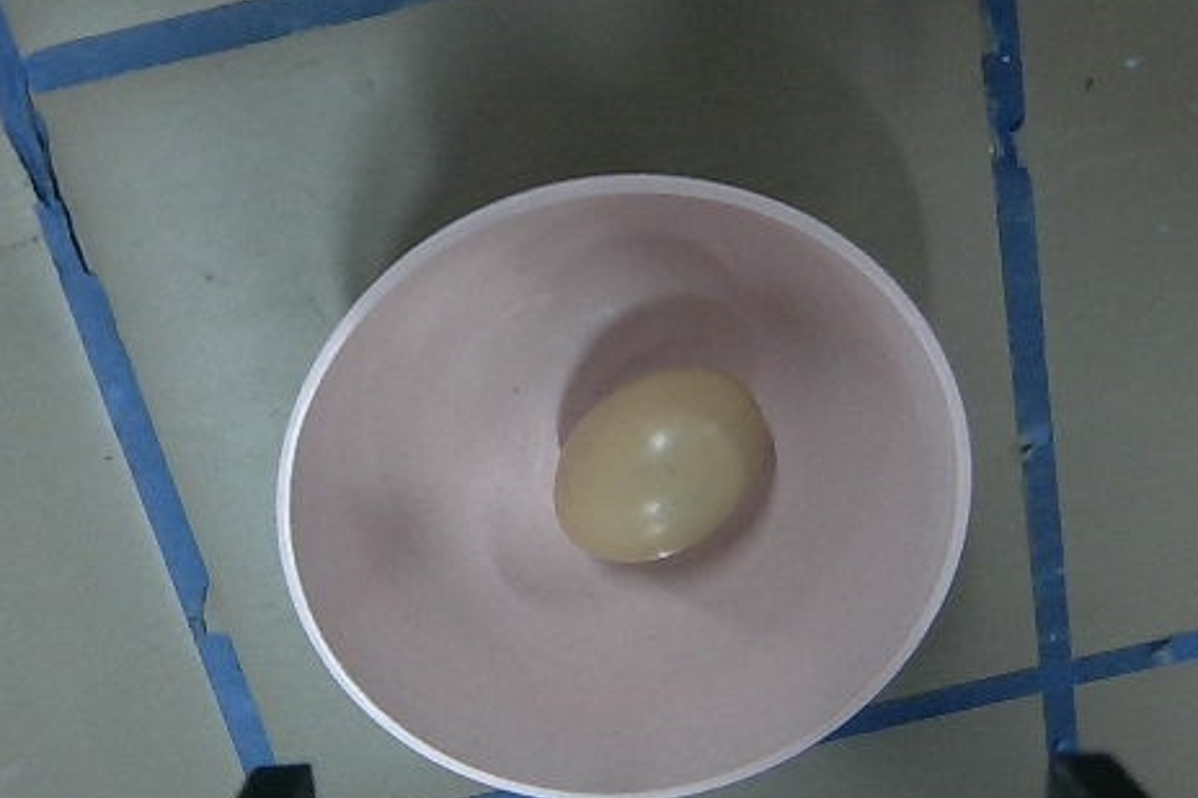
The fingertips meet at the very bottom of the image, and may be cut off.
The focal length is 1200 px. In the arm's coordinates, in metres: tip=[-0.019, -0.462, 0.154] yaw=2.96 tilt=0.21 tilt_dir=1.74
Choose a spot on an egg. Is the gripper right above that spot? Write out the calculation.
Egg: pixel (667, 455)
Where the gripper would land: (591, 424)
Gap right in the picture ~ 0.017 m
Gap up in the picture ~ -0.006 m
Picture right, in the arm's axes = (cos(yaw), sin(yaw)) = (cos(2.96), sin(2.96)) = (-0.984, 0.181)
Picture up, in the arm's axes = (-sin(yaw), cos(yaw)) = (-0.181, -0.984)
Move = gap right * picture right + gap up * picture up = 0.017 * (-0.984, 0.181) + (-0.006) * (-0.181, -0.984) = (-0.016, 0.009) m
Target = tip + move = (-0.019, -0.462) + (-0.016, 0.009) = (-0.035, -0.453) m
Length of the move = sqrt((-0.016)**2 + 0.009**2) = 0.018 m
Lined up (within 0.02 m)? 0.018 < 0.02, so yes
